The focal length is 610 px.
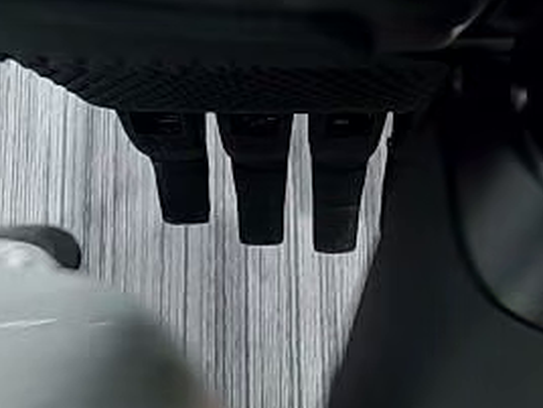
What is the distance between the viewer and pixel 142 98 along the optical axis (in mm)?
94

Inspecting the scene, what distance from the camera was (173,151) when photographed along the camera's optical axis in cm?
14.3

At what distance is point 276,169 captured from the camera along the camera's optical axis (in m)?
0.161

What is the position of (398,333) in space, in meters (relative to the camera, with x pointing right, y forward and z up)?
(0.014, 0.065, -0.014)

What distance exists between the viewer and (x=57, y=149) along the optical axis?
23.71 inches

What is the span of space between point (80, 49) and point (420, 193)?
0.119 ft

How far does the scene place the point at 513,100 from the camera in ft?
0.176

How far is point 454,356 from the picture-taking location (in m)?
0.059

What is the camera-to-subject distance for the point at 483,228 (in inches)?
2.09

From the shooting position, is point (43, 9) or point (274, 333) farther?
point (274, 333)

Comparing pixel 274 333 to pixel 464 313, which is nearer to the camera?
pixel 464 313

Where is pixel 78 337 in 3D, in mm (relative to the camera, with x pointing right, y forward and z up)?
(-50, 165, -35)

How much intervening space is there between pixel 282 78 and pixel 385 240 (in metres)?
0.026

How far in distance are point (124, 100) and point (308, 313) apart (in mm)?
536

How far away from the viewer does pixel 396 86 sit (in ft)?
0.246

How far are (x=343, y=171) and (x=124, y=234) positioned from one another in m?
0.480

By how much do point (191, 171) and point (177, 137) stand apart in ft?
0.069

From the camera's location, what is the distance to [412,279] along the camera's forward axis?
6.1 cm

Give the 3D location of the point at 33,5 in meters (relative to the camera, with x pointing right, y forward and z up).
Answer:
(-0.020, 0.055, 0.017)

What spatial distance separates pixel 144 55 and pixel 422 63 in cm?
3.0
